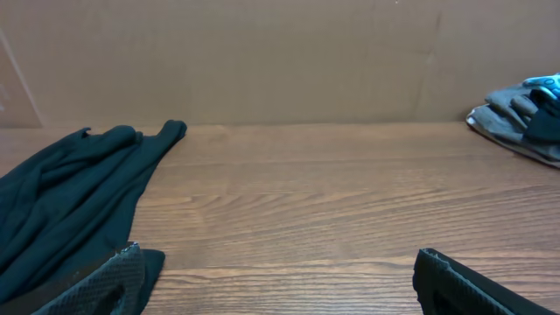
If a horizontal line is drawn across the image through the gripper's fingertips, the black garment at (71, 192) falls above it.
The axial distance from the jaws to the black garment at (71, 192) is 24.7 cm.
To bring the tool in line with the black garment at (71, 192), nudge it left.
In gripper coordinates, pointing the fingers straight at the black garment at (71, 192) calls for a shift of 28.1 cm to the left and 13.6 cm down.
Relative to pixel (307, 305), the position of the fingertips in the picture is higher.
